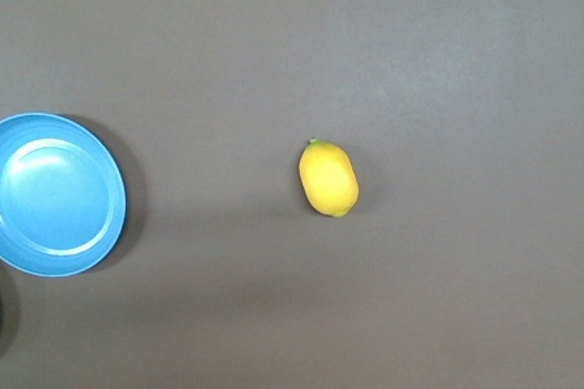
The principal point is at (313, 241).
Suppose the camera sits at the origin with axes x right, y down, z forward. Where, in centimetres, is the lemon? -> (1.7, -6.6, 54.7)
